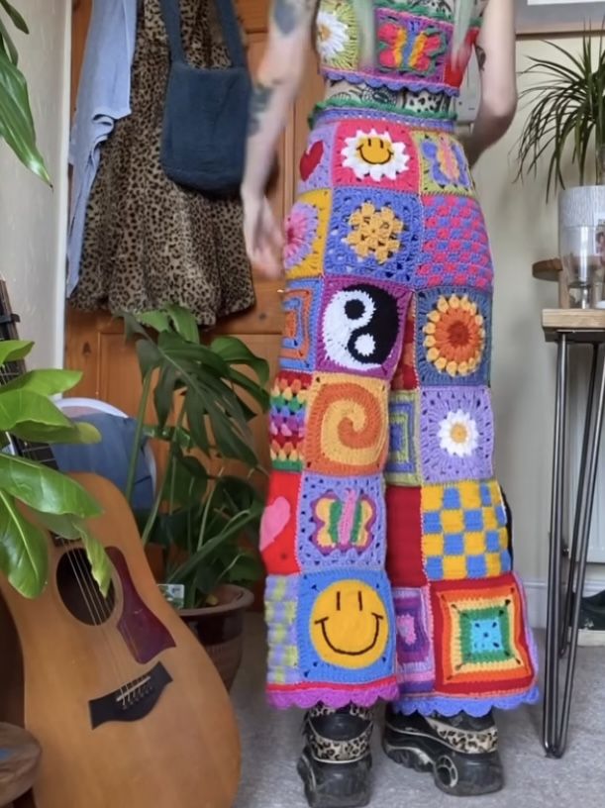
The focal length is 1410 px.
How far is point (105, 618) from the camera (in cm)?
217.3
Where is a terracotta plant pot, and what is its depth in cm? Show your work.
Pixel: (222, 629)
Endpoints: (223, 584), (225, 686)
Size in pixels = sqrt((225 - 223)**2 + (686 - 584)**2) = 102 px
Actual size ~ 19.7 cm
Depth = focal length * actual size / size in pixels = 1410 * 19.7 / 102 = 272.3 cm
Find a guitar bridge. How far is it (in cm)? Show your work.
Pixel: (131, 698)
Endpoints: (90, 722), (170, 676)
Size in pixels = sqrt((170 - 90)**2 + (722 - 676)**2) = 92 px
Actual size ~ 13.9 cm
Depth = focal length * actual size / size in pixels = 1410 * 13.9 / 92 = 213.0 cm
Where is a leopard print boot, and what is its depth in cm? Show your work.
Pixel: (448, 750)
Endpoints: (385, 728), (501, 769)
Size in pixels = sqrt((501 - 385)**2 + (769 - 728)**2) = 123 px
Actual size ~ 21.1 cm
Depth = focal length * actual size / size in pixels = 1410 * 21.1 / 123 = 241.9 cm
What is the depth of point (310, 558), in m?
2.319
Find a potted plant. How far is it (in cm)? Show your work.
Pixel: (201, 469)
Endpoints: (183, 309), (228, 686)
Size in pixels = sqrt((228 - 183)**2 + (686 - 309)**2) = 380 px
Actual size ~ 77.2 cm
Depth = focal length * actual size / size in pixels = 1410 * 77.2 / 380 = 286.5 cm
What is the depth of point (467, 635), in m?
2.425
